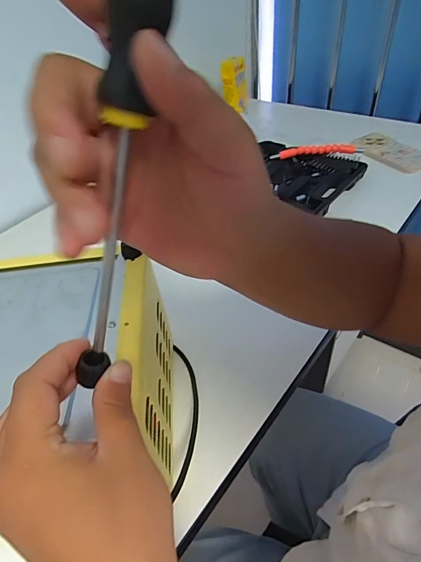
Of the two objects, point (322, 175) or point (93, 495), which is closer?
point (93, 495)

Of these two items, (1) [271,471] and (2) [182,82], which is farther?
(1) [271,471]

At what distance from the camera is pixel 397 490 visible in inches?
9.42

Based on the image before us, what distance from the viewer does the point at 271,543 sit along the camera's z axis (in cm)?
49.3

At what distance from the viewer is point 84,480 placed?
145 mm

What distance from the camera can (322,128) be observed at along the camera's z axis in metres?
1.02

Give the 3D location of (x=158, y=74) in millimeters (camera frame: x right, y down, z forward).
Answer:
(-16, -64, 120)

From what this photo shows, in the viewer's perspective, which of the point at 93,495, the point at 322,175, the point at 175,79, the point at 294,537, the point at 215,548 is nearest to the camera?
the point at 175,79

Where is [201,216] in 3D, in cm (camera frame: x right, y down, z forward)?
(-0.4, -2.8, 16.4)

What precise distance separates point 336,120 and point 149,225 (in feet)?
3.25

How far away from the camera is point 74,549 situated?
0.449 ft

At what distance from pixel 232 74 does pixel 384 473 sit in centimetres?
101.2

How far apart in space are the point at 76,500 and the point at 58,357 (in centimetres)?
6.4

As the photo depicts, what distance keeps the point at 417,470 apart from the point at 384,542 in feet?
0.17

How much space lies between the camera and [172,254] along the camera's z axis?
180 millimetres

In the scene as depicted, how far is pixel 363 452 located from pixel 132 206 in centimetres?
49.9

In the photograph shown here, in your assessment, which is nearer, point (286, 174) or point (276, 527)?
point (276, 527)

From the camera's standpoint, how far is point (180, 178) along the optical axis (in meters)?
0.16

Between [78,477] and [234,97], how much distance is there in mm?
1078

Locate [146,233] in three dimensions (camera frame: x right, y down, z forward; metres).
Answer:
(-0.031, -0.022, 0.179)

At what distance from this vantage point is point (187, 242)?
17.4 centimetres

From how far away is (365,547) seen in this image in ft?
0.77

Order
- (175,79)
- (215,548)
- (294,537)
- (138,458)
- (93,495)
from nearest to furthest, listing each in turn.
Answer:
1. (175,79)
2. (93,495)
3. (138,458)
4. (215,548)
5. (294,537)
